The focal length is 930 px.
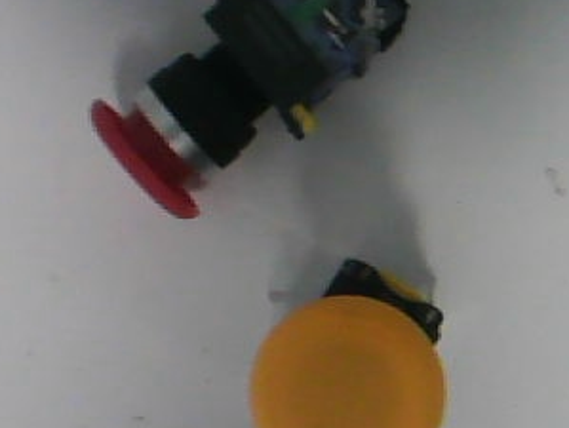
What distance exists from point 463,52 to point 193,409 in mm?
127

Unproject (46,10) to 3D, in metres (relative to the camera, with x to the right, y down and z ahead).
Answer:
(-0.067, -0.058, 0.273)

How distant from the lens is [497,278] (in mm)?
258

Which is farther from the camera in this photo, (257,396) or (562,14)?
(562,14)

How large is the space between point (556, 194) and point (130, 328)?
127 mm

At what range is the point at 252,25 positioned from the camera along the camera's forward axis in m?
0.225

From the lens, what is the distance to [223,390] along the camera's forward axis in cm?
26.9

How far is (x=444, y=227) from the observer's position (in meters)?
0.260

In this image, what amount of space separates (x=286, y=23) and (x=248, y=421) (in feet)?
0.377

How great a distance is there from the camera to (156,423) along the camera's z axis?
27.2 cm

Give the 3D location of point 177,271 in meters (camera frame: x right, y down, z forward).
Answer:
(-0.031, 0.016, 0.270)

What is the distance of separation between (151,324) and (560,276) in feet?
0.384

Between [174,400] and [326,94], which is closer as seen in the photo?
[326,94]

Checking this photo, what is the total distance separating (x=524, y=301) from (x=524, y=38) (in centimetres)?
7.3

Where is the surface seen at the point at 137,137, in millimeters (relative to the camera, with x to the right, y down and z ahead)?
(-35, -18, 226)

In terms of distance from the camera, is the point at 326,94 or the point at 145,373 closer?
the point at 326,94

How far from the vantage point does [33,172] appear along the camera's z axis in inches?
10.84

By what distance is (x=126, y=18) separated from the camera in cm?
27.0

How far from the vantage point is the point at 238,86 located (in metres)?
0.237

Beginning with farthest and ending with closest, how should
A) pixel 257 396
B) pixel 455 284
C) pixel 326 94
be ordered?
1. pixel 455 284
2. pixel 326 94
3. pixel 257 396

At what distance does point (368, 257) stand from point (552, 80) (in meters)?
0.071

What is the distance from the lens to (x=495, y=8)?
25.7 centimetres

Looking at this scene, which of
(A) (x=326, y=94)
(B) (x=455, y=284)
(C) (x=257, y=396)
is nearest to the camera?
(C) (x=257, y=396)
